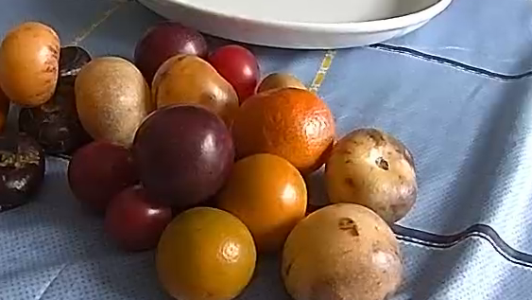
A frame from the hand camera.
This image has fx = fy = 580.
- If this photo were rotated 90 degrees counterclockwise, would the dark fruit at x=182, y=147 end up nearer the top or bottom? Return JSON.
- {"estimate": "bottom"}
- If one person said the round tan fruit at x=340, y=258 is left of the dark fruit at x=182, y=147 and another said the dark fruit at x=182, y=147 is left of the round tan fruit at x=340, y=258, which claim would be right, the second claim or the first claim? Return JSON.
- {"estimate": "the second claim"}
